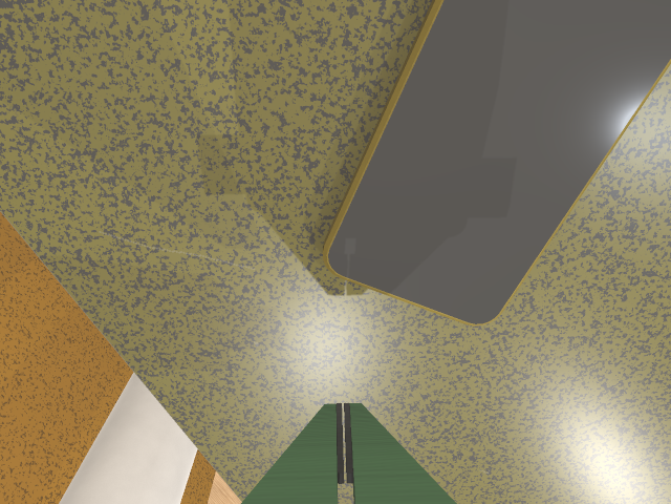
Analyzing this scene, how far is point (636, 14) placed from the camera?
0.136 m

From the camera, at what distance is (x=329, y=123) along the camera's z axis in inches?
6.18

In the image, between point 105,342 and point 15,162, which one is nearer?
point 15,162

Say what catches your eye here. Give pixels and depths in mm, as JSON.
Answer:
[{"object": "phone", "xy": [492, 145], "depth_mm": 152}]

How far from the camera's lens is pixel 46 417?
1.794 feet

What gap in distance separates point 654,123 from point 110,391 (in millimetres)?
684

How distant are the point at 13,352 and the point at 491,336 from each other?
55.3cm

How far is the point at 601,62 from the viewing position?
0.463 feet

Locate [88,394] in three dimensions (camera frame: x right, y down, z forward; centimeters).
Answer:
(-31.7, 18.2, 61.6)

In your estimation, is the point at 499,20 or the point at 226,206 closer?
the point at 499,20

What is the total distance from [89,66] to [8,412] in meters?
0.501

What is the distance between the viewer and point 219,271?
7.13 inches

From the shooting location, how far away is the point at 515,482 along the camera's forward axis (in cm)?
23.1

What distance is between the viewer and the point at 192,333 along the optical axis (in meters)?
0.193

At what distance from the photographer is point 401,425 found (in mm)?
215

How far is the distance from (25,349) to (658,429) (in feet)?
1.998

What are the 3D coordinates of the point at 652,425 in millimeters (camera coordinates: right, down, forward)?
(142, 78, 215)

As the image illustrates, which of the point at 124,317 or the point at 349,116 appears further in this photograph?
the point at 124,317
